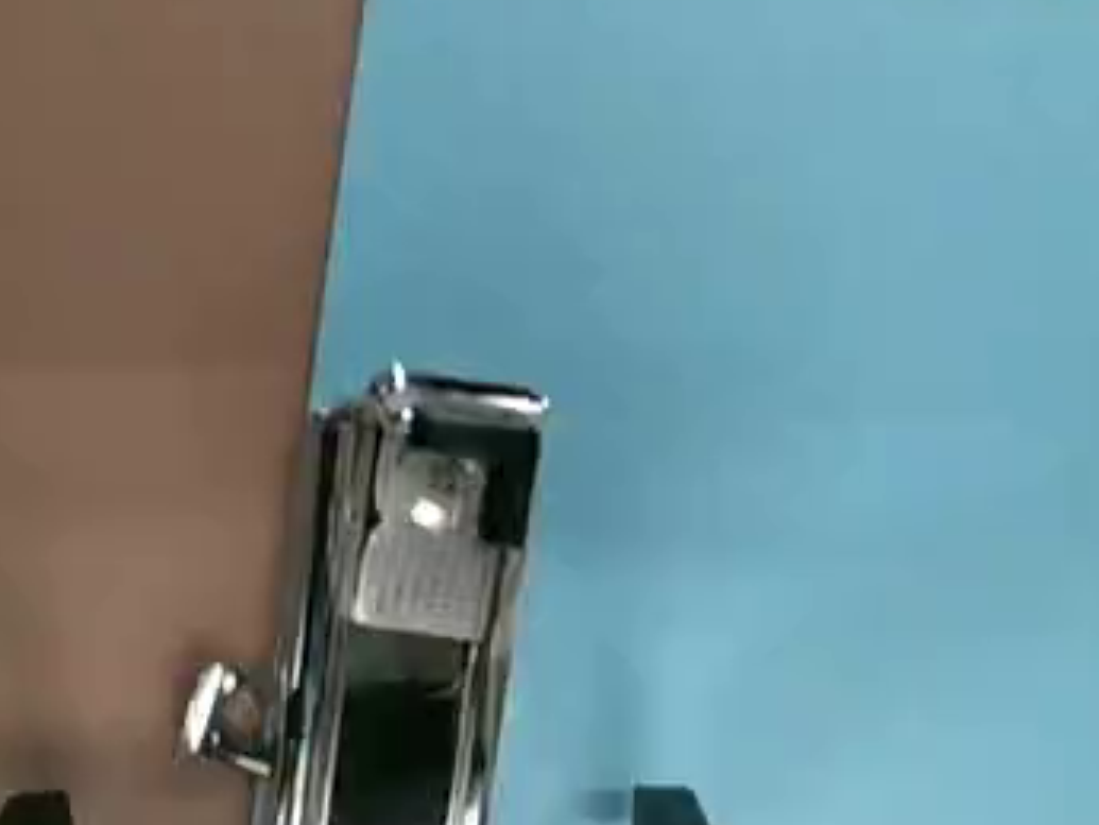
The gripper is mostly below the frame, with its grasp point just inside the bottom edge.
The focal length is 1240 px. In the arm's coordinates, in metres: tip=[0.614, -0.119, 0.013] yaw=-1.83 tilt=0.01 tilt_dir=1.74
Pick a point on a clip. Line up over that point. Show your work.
Clip: at (399, 734)
Spot straight below the gripper: (364, 813)
Offset right in the picture: about 0.004 m
Offset up in the picture: about 0.010 m
Picture right, in the arm's axes = (cos(yaw), sin(yaw)) = (cos(-1.83), sin(-1.83)) = (-0.256, -0.967)
Picture up, in the arm's axes = (-sin(yaw), cos(yaw)) = (0.967, -0.256)
Move = offset right * picture right + offset up * picture up = 0.004 * (-0.256, -0.967) + 0.010 * (0.967, -0.256) = (0.009, -0.006) m
Goal = tip + move = (0.614, -0.119) + (0.009, -0.006) = (0.623, -0.125) m
Length of the move = sqrt(0.009^2 + (-0.006)^2) = 0.011 m
Lined up before moving (within 0.02 m)? 0.011 < 0.02, so yes
